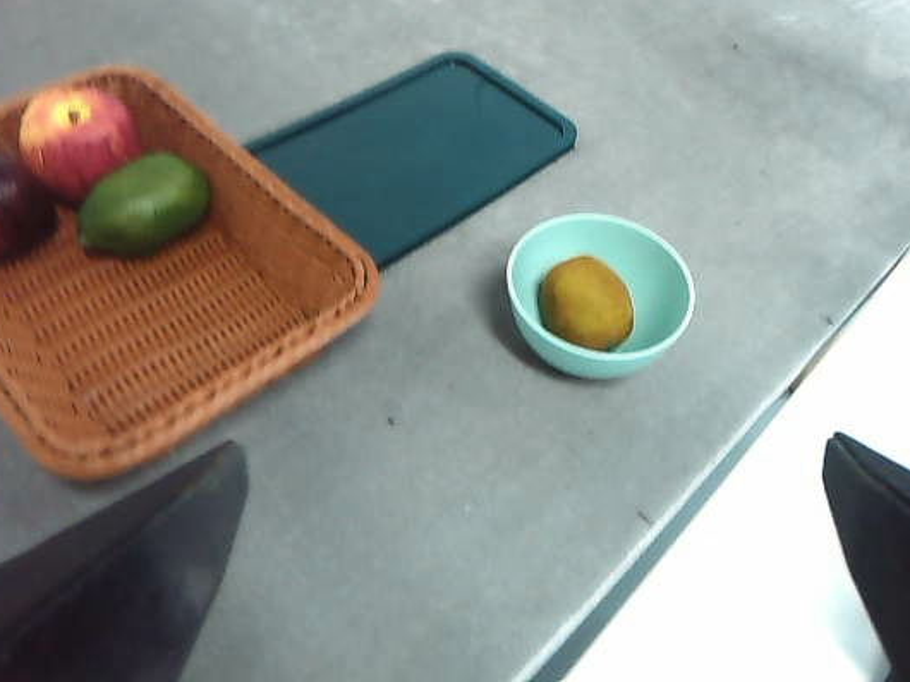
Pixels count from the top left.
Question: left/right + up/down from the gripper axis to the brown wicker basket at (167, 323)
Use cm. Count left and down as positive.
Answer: [+23.0, +12.9]

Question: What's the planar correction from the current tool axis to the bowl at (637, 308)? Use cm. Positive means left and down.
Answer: [-6.9, +14.4]

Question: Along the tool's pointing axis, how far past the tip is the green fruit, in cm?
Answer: 36.5

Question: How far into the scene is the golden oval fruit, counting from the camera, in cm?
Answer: 49.9

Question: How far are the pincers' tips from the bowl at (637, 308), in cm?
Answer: 42.7

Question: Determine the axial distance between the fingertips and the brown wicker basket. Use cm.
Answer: 33.7

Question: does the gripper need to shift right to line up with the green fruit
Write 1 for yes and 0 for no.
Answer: 0

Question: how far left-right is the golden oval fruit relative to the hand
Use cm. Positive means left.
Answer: -3.0

